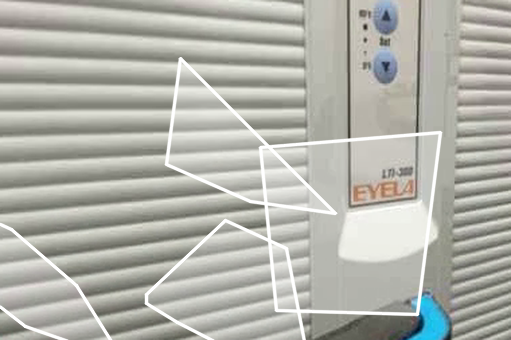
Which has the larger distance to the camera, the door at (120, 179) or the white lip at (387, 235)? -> The white lip.
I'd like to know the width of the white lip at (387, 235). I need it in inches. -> 0.9in wide.
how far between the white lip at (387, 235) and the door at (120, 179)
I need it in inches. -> Looks like 4.3in.
